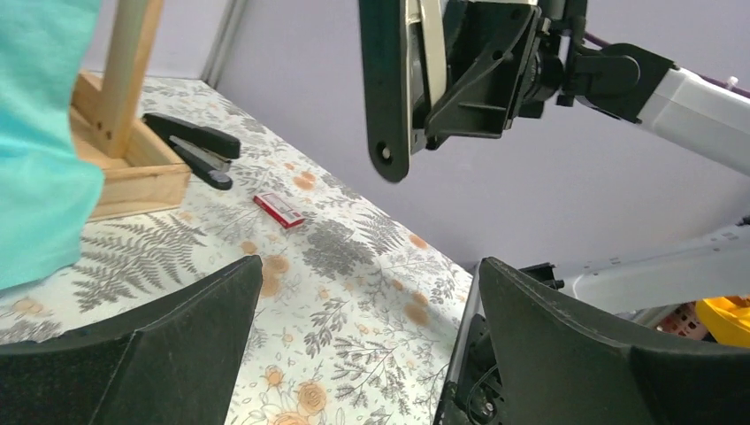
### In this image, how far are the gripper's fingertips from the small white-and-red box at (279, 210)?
0.419 m

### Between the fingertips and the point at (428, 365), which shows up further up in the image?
the fingertips

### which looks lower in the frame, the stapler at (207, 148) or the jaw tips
the jaw tips

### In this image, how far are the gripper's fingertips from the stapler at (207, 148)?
0.444 m

